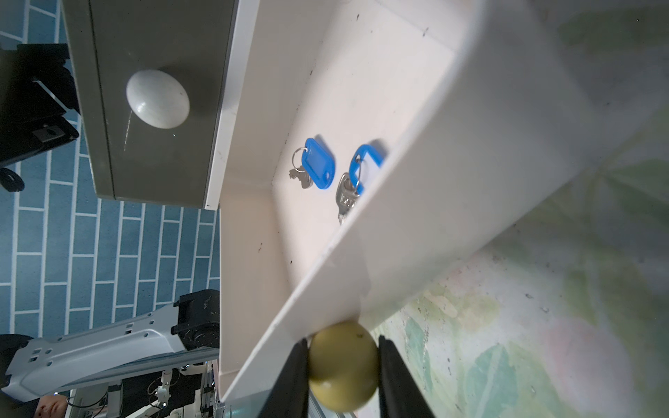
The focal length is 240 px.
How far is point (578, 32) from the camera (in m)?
0.12
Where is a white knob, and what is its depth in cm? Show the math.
Position in the image: (156, 94)
Edges: (139, 117), (176, 80)
Size in the image = sqrt((176 - 139)^2 + (117 - 80)^2) = 52 px
Physical size: about 2.9 cm
Depth = focal length * physical size / size in the image = 240 * 2.9 / 52 = 13.4 cm
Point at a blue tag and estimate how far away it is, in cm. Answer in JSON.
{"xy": [317, 157], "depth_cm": 17.3}
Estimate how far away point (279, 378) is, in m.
0.07
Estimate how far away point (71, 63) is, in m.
0.12
